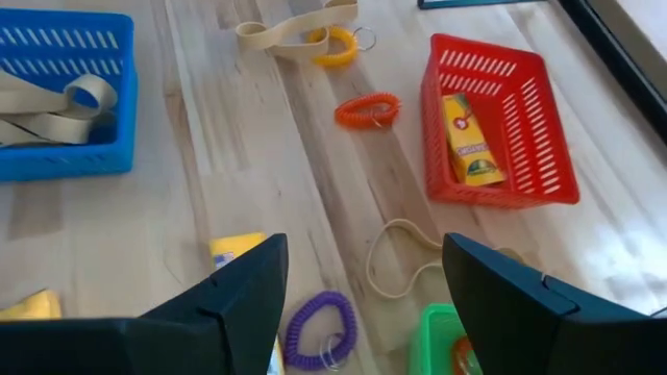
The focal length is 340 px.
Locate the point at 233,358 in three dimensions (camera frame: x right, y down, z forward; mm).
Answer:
(-20, 32, 63)

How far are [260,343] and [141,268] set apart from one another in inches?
7.74

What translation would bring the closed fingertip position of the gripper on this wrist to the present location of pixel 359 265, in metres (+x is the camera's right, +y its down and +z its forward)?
(0.004, 0.042, 0.153)

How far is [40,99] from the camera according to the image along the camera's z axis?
24.1 centimetres

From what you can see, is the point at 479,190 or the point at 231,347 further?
the point at 479,190

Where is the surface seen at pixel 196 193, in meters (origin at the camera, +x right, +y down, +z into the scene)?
(-0.111, 0.005, 0.260)

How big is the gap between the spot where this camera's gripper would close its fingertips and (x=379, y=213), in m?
0.176

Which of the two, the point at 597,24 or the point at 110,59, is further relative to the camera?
the point at 597,24

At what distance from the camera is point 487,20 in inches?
16.43

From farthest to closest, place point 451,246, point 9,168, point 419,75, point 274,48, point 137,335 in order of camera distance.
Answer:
point 419,75, point 274,48, point 9,168, point 451,246, point 137,335

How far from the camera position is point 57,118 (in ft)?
0.701

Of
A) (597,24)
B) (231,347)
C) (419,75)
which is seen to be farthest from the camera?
(597,24)

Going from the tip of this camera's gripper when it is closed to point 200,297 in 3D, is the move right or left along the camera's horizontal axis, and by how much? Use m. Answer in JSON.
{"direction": "left", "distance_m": 0.037}

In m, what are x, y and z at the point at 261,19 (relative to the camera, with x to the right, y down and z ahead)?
(-0.081, -0.173, 0.345)

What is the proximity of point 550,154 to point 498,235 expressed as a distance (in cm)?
8.2

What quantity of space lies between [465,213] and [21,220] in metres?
0.336

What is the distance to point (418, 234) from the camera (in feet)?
0.904

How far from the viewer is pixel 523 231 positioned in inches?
11.92

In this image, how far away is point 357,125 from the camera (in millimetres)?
311

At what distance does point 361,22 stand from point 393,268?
0.878 ft

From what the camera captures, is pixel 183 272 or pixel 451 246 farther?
pixel 183 272

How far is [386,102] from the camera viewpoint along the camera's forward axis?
0.321 metres

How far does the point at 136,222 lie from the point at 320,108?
0.178 meters

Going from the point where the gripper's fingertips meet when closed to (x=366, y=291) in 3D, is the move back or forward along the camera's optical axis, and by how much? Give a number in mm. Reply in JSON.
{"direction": "forward", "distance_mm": 146}

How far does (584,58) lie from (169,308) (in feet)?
1.744

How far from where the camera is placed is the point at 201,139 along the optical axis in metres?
0.279

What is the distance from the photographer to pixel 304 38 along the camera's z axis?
0.344 meters
